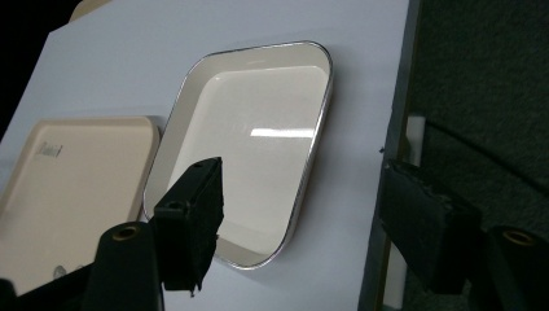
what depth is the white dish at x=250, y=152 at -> 8.2 in.
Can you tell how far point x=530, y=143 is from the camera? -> Maybe 25.4 in.
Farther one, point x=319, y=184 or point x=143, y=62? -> Point x=143, y=62 is farther.
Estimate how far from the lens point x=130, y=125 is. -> 12.3 in or so.
